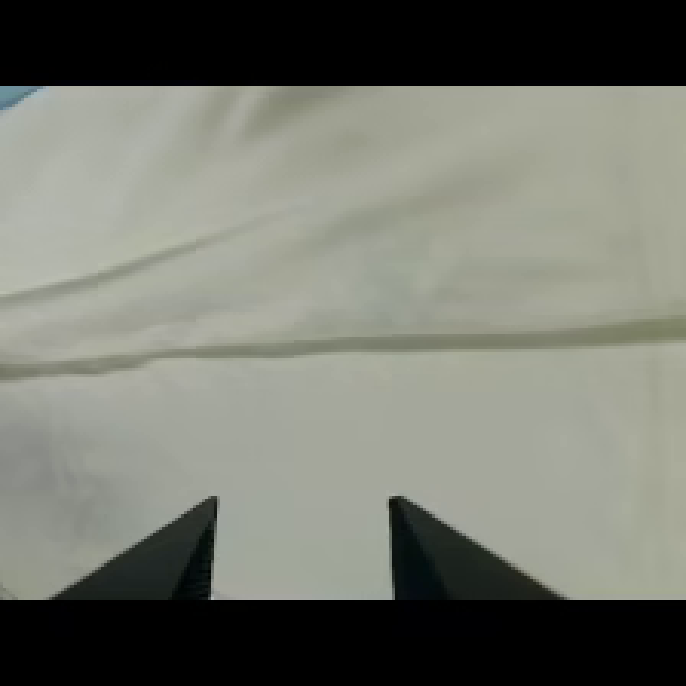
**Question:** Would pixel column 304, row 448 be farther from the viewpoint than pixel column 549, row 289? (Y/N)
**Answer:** Y

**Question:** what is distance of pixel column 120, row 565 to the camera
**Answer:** about 5.7 in

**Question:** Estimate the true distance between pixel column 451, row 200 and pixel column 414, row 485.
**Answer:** about 4.8 in

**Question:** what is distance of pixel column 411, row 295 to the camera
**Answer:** about 11.8 in

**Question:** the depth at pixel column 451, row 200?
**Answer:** about 11.2 in

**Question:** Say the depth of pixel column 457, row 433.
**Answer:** about 11.6 in

